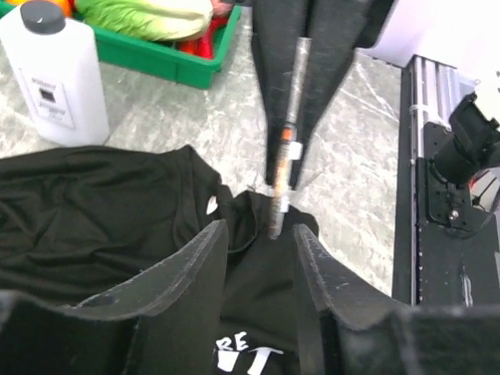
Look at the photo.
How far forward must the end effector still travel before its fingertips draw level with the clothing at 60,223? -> 14.8 cm
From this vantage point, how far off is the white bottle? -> 35.6 cm
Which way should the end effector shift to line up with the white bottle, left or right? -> Left
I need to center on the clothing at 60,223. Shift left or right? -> Left
